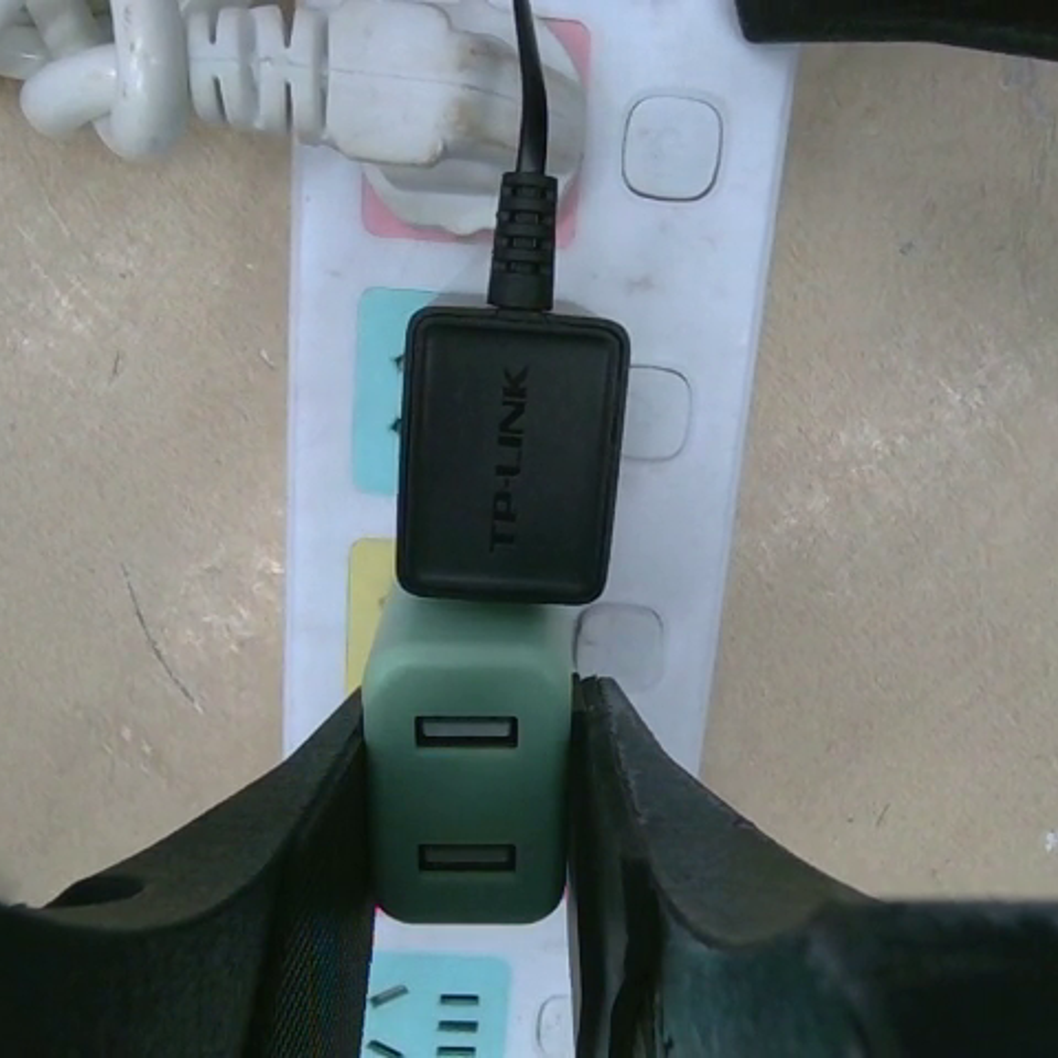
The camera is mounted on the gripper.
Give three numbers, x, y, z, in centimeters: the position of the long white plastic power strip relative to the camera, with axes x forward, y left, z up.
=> (15.3, -1.9, 4.3)
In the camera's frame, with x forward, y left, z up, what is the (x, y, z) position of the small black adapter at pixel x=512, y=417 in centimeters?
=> (10.8, 0.4, 1.4)
